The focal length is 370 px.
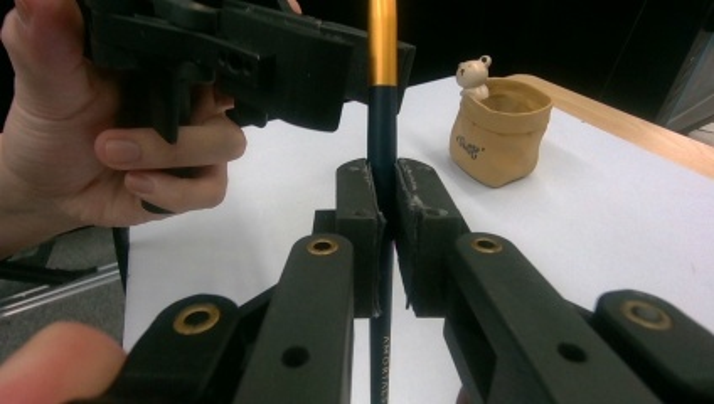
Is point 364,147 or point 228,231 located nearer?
point 228,231

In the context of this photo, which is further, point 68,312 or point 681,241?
point 68,312

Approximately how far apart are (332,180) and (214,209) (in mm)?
116

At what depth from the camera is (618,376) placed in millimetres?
43

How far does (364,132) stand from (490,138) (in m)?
0.170

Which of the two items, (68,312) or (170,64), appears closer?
(170,64)

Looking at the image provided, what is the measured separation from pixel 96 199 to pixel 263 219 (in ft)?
0.475

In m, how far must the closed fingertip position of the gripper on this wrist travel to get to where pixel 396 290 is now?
0.161

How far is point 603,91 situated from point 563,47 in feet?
0.747

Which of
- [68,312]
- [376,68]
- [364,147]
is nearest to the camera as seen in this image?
[376,68]

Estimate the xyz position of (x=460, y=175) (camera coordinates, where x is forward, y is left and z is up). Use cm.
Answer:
(36.2, -10.3, 2.6)

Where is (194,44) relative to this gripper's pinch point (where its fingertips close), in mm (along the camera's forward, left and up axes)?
(17, 66, 62)

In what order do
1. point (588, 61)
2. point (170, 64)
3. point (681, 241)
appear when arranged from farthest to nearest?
point (588, 61), point (681, 241), point (170, 64)

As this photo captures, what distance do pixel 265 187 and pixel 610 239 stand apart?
0.999ft

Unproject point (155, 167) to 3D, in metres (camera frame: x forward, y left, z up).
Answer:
(0.163, 0.090, 0.015)

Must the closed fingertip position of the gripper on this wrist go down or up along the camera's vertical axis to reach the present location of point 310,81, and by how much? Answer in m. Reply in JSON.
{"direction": "up", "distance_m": 0.050}

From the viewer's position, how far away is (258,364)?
0.152ft

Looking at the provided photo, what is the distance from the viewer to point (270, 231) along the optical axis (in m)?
0.317

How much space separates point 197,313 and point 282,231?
0.261 metres

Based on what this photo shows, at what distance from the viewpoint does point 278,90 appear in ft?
0.453

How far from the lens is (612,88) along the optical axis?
126.0 centimetres

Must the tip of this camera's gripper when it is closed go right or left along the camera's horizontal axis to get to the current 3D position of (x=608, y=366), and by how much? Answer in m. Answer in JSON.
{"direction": "right", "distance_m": 0.022}

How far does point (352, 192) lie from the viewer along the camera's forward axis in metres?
0.087

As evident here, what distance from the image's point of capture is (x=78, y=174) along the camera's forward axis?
185 mm

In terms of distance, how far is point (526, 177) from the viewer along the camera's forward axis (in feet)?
1.156

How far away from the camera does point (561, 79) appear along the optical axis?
4.145 ft

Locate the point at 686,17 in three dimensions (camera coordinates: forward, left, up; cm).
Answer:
(110.0, -99.3, 55.5)
